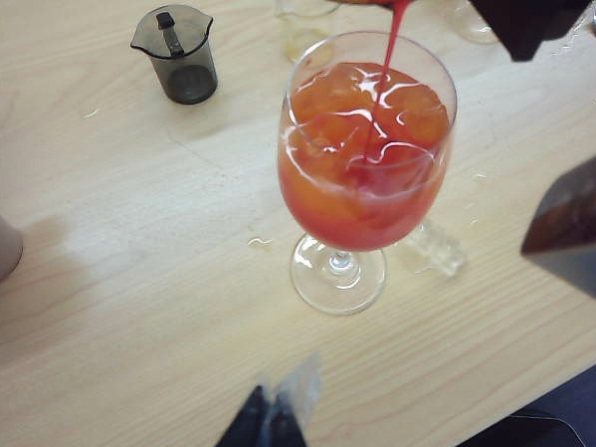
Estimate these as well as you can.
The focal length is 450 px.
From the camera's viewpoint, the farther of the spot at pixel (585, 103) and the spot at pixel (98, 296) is the spot at pixel (585, 103).
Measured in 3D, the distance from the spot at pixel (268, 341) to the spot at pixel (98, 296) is 131 mm.
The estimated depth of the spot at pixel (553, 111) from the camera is 402 mm.
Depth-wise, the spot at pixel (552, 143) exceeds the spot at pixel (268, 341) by 64 mm.
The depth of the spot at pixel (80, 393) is 312 mm.
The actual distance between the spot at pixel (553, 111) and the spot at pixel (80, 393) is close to 444 mm.
